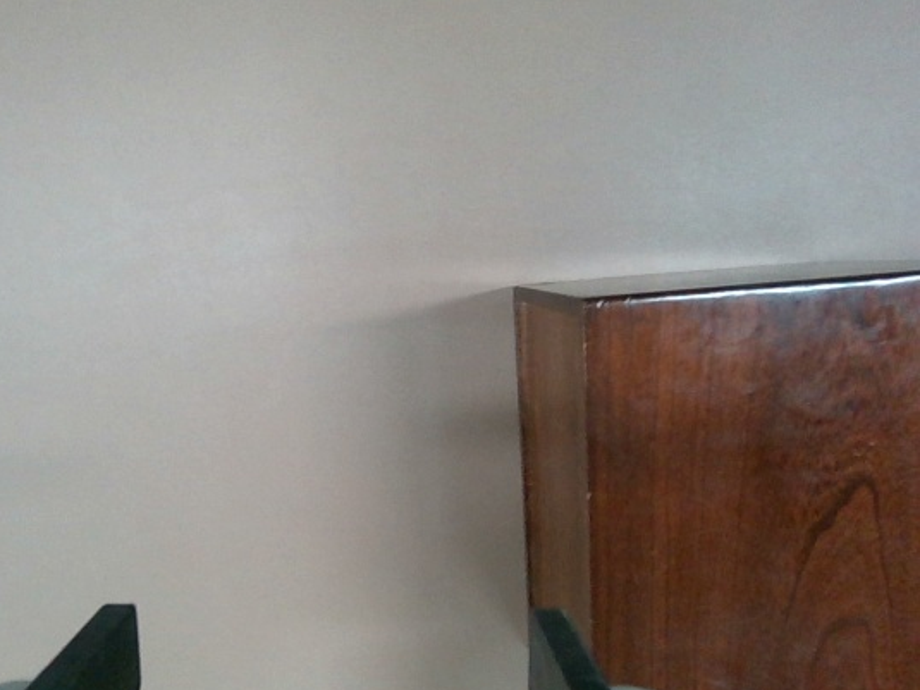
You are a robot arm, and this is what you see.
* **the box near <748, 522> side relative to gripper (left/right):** right
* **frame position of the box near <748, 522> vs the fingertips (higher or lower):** higher
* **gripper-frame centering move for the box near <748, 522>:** 23 centimetres to the right / 3 centimetres down
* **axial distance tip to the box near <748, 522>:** 22 centimetres
